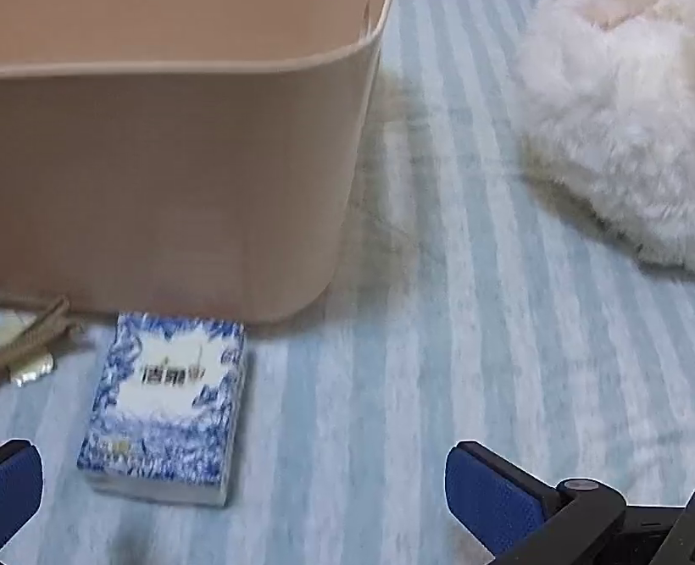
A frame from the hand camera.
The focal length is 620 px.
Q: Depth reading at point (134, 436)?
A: 18.4cm.
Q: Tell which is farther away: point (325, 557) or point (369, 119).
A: Point (369, 119).
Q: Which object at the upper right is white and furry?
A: A fluffy, plush-like item
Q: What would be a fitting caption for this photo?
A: A gripper reaches toward a small patterned box beside a plastic bin on striped fabric.
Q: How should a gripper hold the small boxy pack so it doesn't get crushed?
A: Gently, by its opposite sides
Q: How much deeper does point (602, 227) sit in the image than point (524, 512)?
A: 19.7cm.
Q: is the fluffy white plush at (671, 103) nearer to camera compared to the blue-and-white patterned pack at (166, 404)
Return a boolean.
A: False
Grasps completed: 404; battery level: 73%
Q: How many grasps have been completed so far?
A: So far, 404 grasps have been completed.
